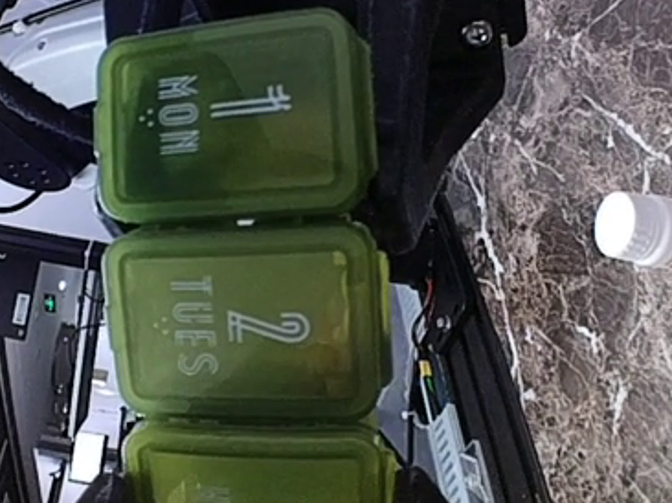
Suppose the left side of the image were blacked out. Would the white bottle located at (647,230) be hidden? No
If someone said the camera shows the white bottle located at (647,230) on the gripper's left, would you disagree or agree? Disagree
